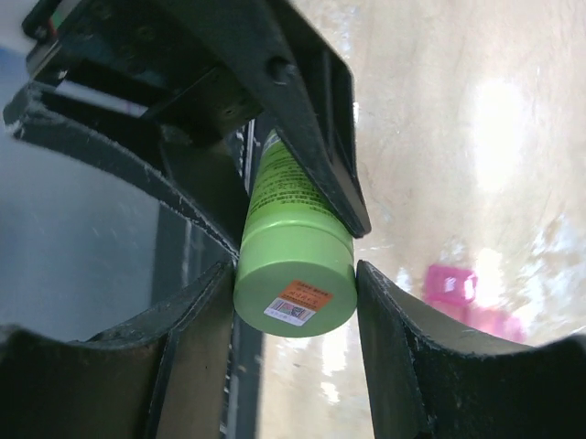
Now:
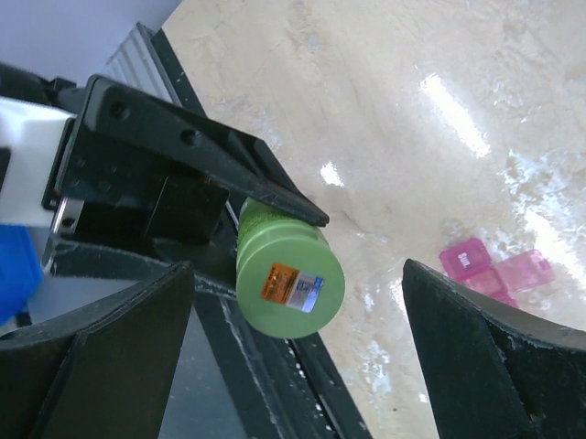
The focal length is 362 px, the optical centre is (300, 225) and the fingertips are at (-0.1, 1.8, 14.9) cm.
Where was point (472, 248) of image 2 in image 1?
[463, 278]
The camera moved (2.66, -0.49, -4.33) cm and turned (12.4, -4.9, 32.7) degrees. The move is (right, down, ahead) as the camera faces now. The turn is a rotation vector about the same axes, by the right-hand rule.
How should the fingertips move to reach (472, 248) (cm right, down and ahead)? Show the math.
In image 1: (463, 278)
Lens distortion: small
Without the rotation = (463, 278) rotated by (-12.4, 4.9, -32.7) degrees = (531, 246)
Disparity in x = 531 - 472 = 59 px
Pixels from centre = 531 - 300 = 231 px
Depth = (focal length × move right - pixels from centre × move ahead) / disparity = (362 × 2.66 - 231 × (-4.33)) / 59 = (962.92 - (-1000.23)) / 59 = 1963.15 / 59 = 33.3 cm
Right of the camera ≈ 16.0 cm
Down from the camera ≈ 2.1 cm
Offset = (right, down, depth) - fingertips = (16.0, 2.1, 33.3) - (-0.1, 1.8, 14.9) = (16.1, 0.3, 18.4) cm
Between the fingers? no
